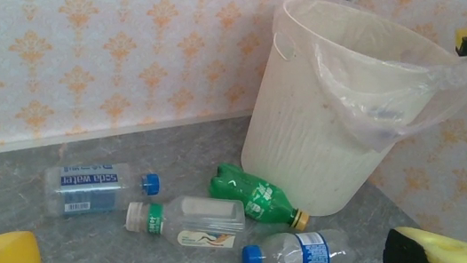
**Is moving the gripper left a move away from the blue-capped bottle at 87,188? Return JSON.**
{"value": false}

**Left or right: which way does the blue-capped bottle travel to reach the blue cap at 252,255 in this shot? Return JSON.**
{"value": "right"}

**Does the blue cap at 252,255 need to move down or up in the image so that it reaches the blue-capped bottle? Return JSON.**
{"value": "up"}

